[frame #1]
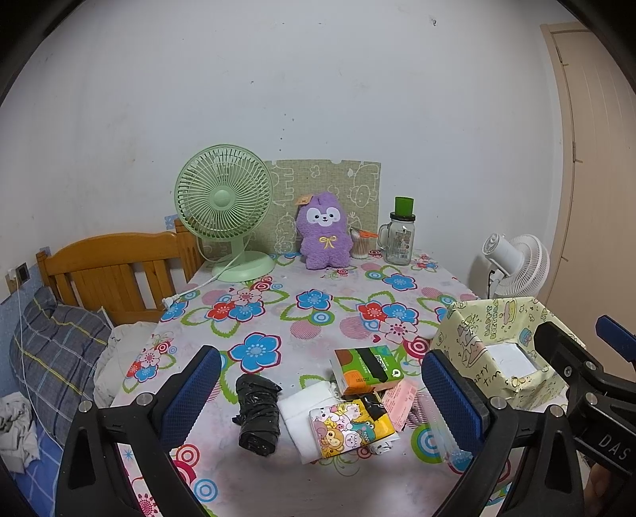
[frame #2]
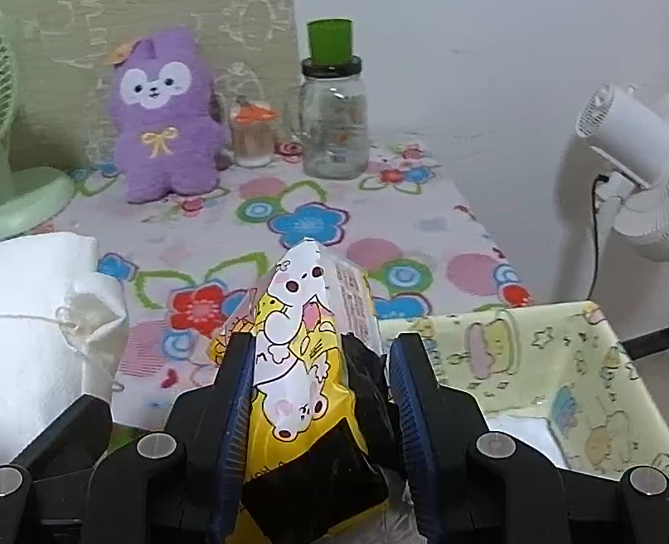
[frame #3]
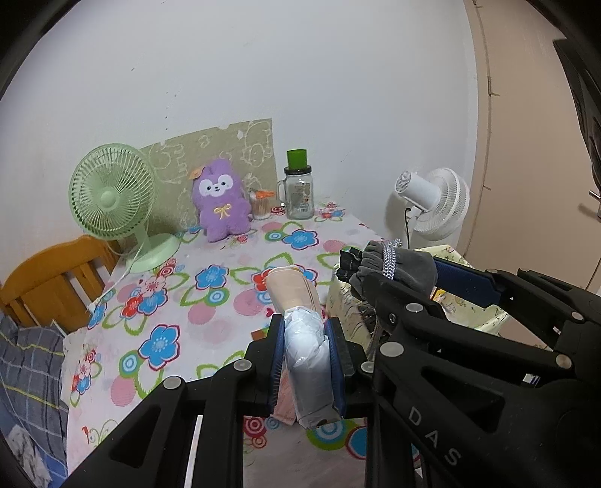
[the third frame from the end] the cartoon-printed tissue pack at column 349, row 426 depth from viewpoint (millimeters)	201
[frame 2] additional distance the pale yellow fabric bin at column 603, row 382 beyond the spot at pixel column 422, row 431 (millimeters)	160
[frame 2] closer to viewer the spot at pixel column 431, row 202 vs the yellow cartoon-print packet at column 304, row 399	yellow cartoon-print packet at column 304, row 399
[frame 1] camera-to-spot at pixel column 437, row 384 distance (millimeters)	91
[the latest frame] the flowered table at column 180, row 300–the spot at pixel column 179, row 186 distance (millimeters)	371
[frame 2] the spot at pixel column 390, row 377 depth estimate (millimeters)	110
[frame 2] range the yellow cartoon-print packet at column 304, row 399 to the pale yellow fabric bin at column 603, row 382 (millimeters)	210
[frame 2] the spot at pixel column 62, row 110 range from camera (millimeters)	635
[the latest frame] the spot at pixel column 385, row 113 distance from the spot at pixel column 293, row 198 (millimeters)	492
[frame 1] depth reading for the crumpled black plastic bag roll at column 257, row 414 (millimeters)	227
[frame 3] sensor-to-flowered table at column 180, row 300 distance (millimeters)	390
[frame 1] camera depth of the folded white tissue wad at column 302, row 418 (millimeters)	236
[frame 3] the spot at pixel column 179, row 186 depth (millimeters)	578
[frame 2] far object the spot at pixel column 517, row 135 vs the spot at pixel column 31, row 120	spot at pixel column 517, row 135
